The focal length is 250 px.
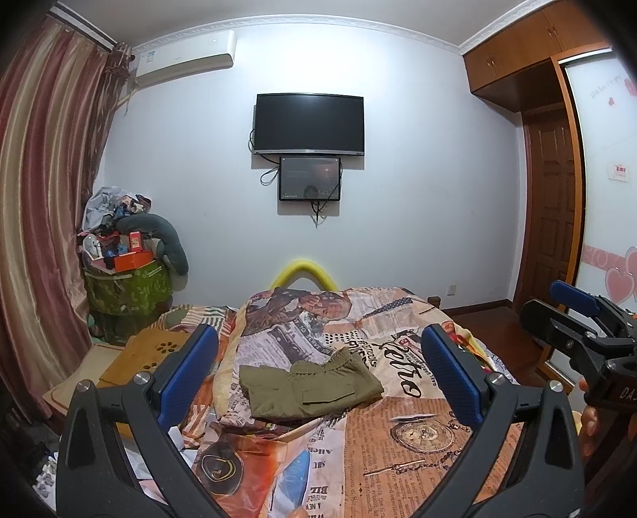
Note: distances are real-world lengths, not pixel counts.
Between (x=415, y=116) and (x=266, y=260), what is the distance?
1.57 meters

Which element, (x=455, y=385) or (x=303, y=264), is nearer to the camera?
(x=455, y=385)

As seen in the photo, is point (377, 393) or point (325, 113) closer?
point (377, 393)

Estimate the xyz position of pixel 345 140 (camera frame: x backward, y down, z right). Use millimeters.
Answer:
(-1495, -773, 173)

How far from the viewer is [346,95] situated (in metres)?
1.42

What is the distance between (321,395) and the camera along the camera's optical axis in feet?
1.61

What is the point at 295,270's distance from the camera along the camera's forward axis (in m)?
1.70

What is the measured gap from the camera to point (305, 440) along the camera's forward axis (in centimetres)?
41.9

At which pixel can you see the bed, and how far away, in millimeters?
[402,450], 310 millimeters

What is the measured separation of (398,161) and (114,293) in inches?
84.82

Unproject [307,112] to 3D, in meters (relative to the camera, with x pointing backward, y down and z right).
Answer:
(-1.422, -0.955, -0.080)

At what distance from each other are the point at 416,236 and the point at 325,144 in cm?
95.3

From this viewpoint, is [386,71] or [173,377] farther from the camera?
[386,71]

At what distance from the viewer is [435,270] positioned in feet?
6.12

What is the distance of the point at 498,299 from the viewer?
2054 mm

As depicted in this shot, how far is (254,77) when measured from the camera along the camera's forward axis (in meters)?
1.38

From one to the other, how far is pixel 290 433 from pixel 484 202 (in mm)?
2216

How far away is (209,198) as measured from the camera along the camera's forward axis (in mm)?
1556
